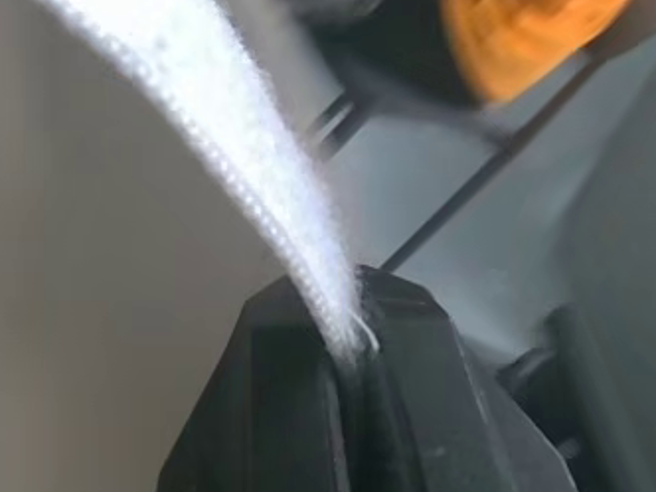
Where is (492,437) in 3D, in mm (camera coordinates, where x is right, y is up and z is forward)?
(14, -16, 66)

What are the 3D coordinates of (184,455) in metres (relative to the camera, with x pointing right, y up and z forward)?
(-0.012, -0.018, 0.065)

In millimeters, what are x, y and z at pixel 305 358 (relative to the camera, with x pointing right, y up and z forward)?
(-2, -10, 70)

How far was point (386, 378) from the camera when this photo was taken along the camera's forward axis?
0.069 m

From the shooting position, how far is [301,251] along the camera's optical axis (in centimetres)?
7.1

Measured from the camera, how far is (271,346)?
71 mm

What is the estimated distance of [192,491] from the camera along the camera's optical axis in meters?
0.062

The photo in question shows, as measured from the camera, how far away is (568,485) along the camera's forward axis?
66 mm

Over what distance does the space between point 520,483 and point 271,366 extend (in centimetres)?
2.3

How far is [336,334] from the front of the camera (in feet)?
0.238

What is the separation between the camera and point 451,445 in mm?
64

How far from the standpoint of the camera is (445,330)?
0.075 metres

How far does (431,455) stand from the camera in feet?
0.208
